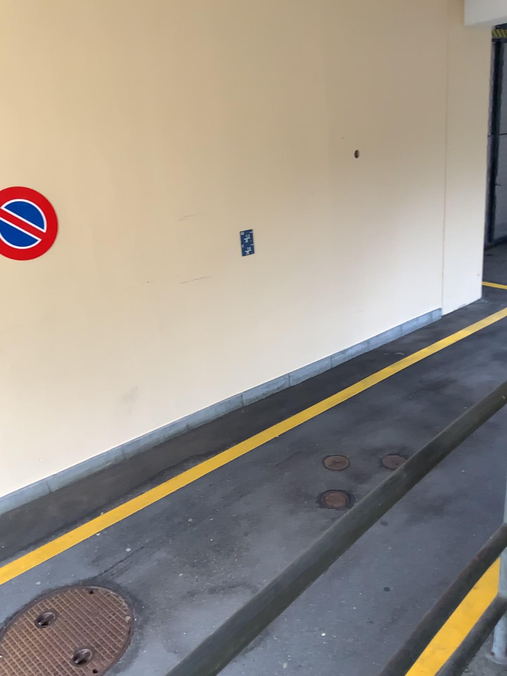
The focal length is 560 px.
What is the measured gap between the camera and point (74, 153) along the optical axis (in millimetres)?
3951

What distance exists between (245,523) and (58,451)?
5.32ft

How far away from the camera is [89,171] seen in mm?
4055

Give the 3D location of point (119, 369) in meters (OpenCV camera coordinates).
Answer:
(-1.09, 0.32, 4.55)

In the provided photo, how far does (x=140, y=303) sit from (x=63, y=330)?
65 cm

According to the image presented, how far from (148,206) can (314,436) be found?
2.36 meters

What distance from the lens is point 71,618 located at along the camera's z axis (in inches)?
124

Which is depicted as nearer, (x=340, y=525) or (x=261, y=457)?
(x=340, y=525)

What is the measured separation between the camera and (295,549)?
11.5 feet

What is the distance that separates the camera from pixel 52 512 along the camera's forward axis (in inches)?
161

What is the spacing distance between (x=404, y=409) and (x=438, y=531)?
161 centimetres

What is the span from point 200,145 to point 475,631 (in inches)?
156

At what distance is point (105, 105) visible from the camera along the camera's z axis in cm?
402

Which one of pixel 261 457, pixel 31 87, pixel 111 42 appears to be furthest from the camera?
pixel 261 457

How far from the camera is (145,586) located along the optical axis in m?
3.31

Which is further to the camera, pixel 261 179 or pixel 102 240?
pixel 261 179

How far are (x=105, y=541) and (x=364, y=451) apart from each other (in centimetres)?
207

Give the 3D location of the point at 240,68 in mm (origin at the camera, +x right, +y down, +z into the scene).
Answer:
(-100, -2183, 4656)

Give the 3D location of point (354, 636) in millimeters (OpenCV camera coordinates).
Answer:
(514, 1549, 2830)

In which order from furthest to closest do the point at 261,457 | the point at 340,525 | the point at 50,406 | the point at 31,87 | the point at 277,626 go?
1. the point at 261,457
2. the point at 50,406
3. the point at 31,87
4. the point at 277,626
5. the point at 340,525

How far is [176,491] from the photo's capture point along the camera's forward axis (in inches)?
166

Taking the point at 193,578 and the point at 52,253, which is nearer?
the point at 193,578

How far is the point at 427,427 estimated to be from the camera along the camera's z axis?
4.57m
